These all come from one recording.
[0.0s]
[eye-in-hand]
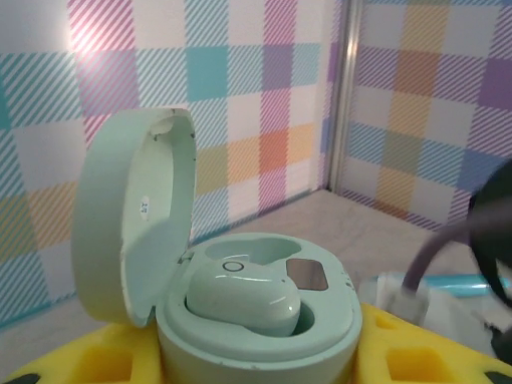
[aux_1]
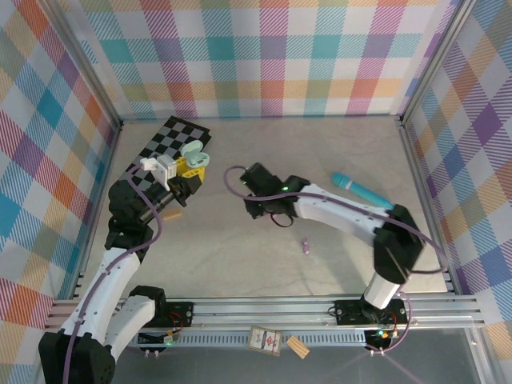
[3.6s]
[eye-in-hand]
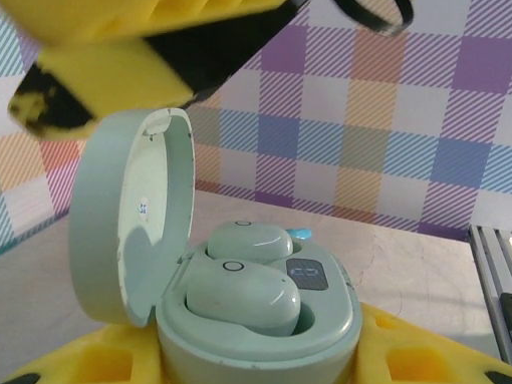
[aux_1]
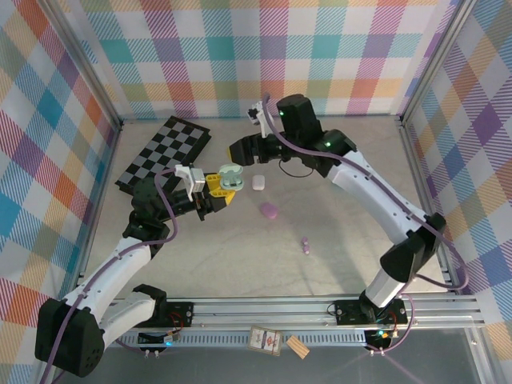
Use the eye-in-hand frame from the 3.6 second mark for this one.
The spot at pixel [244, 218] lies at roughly 74.2 cm from the camera.
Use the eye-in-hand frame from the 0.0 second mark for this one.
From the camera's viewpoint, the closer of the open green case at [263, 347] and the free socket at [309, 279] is the open green case.
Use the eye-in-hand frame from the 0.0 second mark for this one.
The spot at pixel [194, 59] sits 63.6 cm from the camera.
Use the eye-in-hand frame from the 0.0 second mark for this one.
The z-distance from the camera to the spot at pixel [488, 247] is 16.0 cm.
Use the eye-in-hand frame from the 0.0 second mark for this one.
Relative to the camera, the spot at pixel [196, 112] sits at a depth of 67.2 cm.
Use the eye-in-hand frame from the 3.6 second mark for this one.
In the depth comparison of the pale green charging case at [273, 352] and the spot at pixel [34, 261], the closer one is the pale green charging case at [273, 352].
